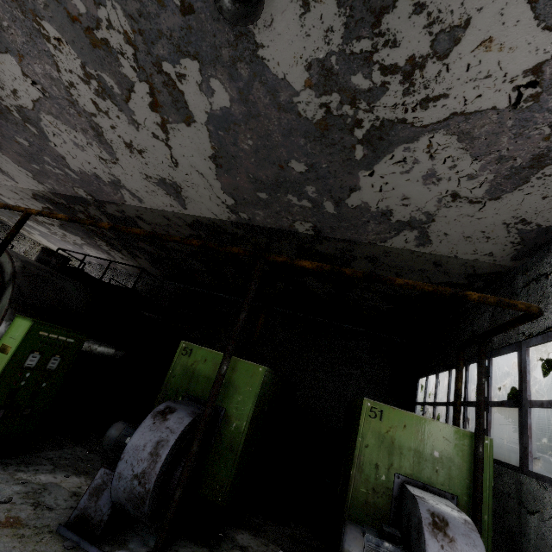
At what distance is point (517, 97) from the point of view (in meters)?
3.53

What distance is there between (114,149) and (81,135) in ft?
2.73

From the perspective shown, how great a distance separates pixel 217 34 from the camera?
3.91 m

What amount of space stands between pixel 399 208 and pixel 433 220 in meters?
0.78

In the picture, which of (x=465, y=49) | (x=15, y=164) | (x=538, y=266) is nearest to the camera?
(x=465, y=49)

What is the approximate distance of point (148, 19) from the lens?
401 cm

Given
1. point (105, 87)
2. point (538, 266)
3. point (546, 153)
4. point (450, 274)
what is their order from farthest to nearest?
1. point (450, 274)
2. point (538, 266)
3. point (105, 87)
4. point (546, 153)

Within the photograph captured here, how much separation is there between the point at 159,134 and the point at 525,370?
9.16 meters

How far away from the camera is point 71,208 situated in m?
11.9

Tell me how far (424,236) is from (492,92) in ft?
11.2

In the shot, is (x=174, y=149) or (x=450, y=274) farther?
(x=450, y=274)

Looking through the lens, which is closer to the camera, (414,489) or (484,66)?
(484,66)

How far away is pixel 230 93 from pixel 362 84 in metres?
2.18

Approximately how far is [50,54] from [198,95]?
291 cm

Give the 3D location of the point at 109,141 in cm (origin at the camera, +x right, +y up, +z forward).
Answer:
(-418, 336, 691)

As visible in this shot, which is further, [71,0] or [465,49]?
[71,0]

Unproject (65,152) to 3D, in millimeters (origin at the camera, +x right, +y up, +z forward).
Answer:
(-6055, 3568, 7957)

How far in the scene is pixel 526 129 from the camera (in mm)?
3838

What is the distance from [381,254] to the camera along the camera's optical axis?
786 centimetres

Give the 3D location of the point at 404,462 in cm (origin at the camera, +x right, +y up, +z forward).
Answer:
(212, -307, 454)

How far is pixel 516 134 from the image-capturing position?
12.9 feet

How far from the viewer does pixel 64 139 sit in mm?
7395

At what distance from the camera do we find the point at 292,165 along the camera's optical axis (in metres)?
5.76
